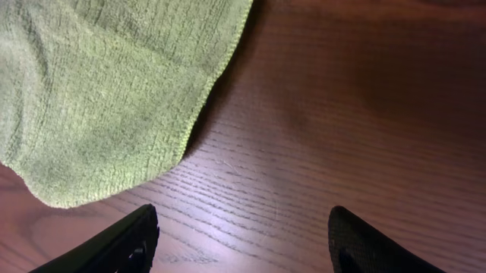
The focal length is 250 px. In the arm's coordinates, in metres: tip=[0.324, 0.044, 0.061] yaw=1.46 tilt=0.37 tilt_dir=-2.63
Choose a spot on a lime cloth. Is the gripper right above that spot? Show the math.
Lime cloth: at (114, 64)
Going straight down, the gripper lands at: (265, 173)
Gap right in the picture ≈ -0.113 m
Gap up in the picture ≈ 0.076 m
Picture right, in the arm's axes = (cos(yaw), sin(yaw)) = (cos(1.46), sin(1.46)) = (0.111, 0.994)
Picture up, in the arm's axes = (-sin(yaw), cos(yaw)) = (-0.994, 0.111)
Move = gap right × picture right + gap up × picture up = -0.113 × (0.111, 0.994) + 0.076 × (-0.994, 0.111) = (-0.088, -0.104) m
Target = tip + move = (0.324, 0.044) + (-0.088, -0.104) = (0.236, -0.060) m
Length of the move = √((-0.088)² + (-0.104)²) = 0.136 m
Lined up (within 0.02 m)? 0.136 ≥ 0.02, so no
